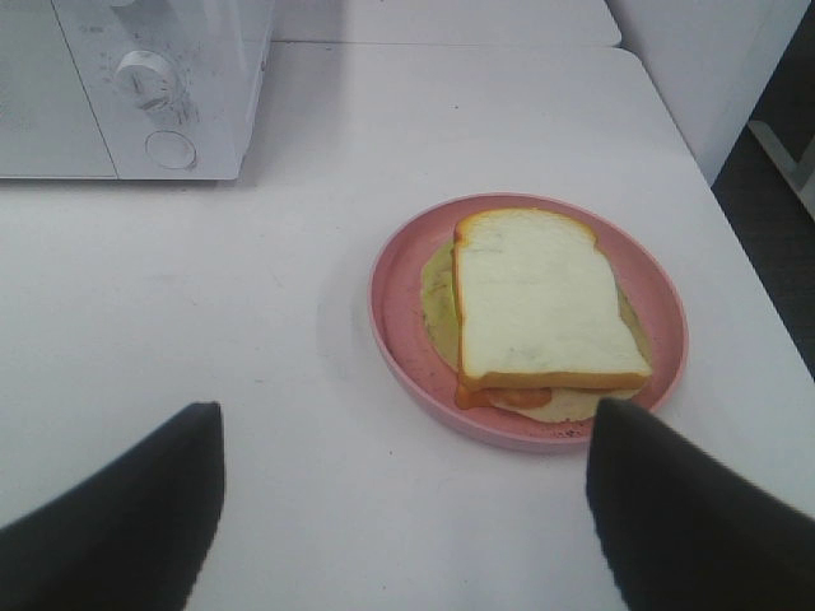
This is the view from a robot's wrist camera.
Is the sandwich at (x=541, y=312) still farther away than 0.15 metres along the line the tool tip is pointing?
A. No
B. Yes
B
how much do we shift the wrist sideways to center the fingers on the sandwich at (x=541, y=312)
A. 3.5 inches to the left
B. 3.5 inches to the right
B
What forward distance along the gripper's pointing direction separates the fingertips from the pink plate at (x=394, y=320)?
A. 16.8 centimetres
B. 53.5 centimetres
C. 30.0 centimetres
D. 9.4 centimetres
C
